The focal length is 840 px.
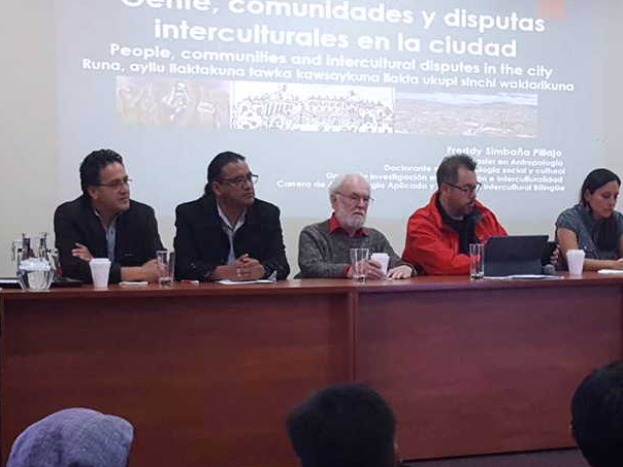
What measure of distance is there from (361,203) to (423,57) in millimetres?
1450

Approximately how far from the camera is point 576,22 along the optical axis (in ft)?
17.3

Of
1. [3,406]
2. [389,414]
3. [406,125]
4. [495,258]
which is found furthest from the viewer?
[406,125]

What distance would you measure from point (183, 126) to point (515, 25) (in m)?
2.12

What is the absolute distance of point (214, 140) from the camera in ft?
15.2

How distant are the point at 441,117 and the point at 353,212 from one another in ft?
4.58

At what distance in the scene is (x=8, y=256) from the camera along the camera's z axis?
4421mm

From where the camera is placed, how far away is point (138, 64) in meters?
4.51

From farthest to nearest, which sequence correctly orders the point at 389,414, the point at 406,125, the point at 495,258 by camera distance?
the point at 406,125 > the point at 495,258 > the point at 389,414

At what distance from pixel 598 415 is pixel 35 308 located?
2.12 metres

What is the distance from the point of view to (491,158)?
5.07 m

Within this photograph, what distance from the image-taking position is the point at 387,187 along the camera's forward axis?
4916mm

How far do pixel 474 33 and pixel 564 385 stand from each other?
2424 millimetres

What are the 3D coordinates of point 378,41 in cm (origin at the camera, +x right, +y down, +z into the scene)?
(38, -111, 487)

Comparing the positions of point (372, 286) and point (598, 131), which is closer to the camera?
point (372, 286)

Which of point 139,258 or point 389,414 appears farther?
point 139,258

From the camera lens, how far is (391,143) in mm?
4903

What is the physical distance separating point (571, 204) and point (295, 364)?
275cm

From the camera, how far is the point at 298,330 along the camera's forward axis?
3.18 metres

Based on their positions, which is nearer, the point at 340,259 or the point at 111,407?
the point at 111,407

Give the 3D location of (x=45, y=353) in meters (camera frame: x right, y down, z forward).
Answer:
(-0.94, 0.42, 2.98)

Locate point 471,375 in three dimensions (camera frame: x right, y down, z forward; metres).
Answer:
(0.64, 0.57, 3.33)

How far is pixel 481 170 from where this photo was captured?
507 centimetres
